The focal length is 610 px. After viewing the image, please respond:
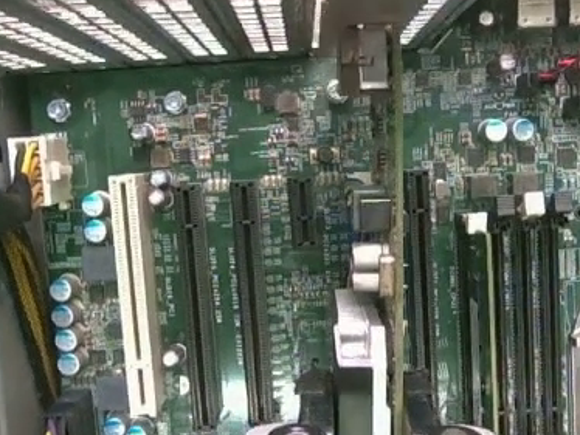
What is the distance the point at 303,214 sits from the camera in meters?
0.22

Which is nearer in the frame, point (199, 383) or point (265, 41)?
point (265, 41)

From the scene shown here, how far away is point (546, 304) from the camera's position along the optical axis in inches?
8.85

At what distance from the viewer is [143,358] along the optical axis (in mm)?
220

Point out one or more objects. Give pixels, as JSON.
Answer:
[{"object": "gpu", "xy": [360, 359]}]

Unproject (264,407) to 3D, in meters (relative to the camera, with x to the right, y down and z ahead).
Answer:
(-0.009, 0.072, 0.232)

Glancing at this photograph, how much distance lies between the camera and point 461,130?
22.1cm

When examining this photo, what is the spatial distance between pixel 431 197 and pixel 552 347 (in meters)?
0.07

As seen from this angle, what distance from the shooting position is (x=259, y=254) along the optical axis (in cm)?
22.7

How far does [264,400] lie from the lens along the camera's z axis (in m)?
0.23

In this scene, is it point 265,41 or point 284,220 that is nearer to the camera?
point 265,41

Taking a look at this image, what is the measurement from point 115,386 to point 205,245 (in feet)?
0.20

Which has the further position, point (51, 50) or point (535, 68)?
point (535, 68)

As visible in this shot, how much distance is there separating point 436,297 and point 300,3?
0.13m

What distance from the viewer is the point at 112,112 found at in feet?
0.74

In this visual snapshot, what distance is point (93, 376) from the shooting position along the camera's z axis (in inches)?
9.23

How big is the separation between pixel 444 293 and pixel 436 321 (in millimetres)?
11

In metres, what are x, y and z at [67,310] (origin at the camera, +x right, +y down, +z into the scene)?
(-0.080, 0.033, 0.225)
